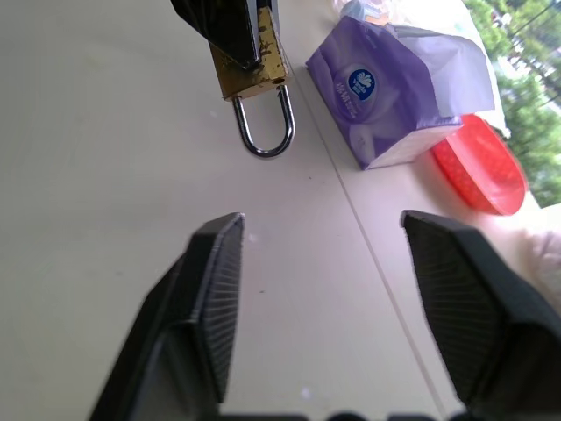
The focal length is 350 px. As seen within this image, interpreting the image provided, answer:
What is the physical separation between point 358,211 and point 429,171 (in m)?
0.178

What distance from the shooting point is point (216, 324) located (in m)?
0.067

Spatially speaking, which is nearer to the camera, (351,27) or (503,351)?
(503,351)

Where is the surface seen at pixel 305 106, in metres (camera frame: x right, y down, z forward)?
(0.028, -0.100, 0.333)

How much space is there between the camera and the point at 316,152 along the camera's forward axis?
31.1cm

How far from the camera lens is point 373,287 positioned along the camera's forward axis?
263 mm

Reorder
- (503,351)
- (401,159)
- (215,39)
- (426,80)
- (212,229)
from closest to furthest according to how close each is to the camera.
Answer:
(503,351) < (212,229) < (215,39) < (426,80) < (401,159)

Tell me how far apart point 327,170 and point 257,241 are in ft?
0.376

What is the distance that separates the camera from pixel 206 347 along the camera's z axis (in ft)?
0.207

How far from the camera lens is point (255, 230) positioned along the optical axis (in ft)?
0.751

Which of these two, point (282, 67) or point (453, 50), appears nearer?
point (282, 67)

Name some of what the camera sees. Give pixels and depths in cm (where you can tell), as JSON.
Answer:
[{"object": "silvery shackle", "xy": [264, 127]}, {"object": "brass padlock", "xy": [272, 67], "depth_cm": 12.6}]

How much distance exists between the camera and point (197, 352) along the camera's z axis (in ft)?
0.205

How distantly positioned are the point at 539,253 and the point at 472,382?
438 mm

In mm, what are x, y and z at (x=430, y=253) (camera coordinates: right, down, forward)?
(37, 10, 82)

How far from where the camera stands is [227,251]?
0.078 metres

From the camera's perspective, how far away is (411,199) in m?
0.364

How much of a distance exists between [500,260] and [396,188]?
0.985ft
